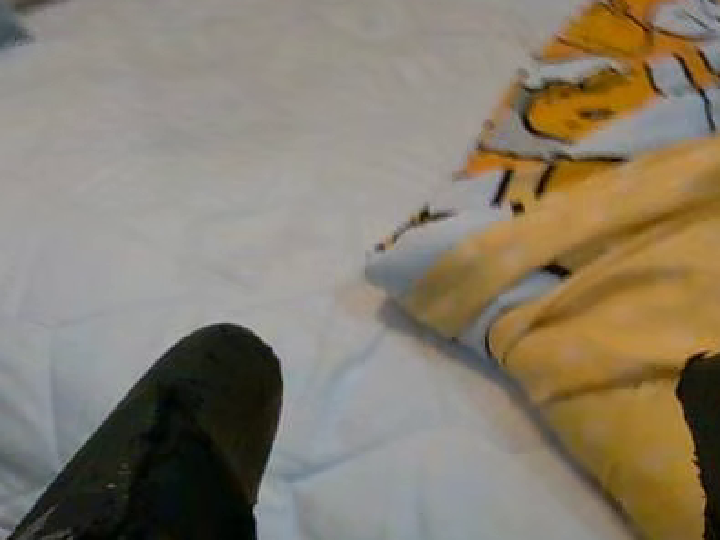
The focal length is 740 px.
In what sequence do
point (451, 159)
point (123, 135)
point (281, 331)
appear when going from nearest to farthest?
point (281, 331), point (451, 159), point (123, 135)

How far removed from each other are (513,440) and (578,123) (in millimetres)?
323

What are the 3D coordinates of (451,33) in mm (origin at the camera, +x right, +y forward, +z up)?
(102, 837, 260)

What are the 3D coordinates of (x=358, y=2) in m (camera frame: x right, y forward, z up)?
(-0.001, 0.970, 0.338)

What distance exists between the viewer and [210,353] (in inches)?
3.68

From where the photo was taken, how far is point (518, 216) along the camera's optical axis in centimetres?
36.9

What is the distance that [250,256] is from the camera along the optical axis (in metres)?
0.497

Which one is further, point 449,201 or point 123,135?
point 123,135

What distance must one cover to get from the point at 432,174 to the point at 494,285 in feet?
0.741

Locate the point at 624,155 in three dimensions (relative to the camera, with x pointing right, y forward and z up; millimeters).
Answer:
(169, 470, 72)

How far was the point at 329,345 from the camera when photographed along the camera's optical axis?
415 millimetres

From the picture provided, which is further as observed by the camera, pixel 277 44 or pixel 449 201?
pixel 277 44

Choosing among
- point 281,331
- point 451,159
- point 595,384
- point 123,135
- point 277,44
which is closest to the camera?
point 595,384

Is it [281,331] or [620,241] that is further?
[281,331]

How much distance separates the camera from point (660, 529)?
0.276 meters

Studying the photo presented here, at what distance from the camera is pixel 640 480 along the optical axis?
0.282m

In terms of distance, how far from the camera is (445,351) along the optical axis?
15.42 inches

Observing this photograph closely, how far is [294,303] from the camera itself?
17.60 inches

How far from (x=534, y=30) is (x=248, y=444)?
81.3cm

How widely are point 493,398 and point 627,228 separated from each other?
0.105 m

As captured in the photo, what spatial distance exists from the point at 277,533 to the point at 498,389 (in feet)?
0.418

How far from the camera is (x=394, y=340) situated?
1.333ft
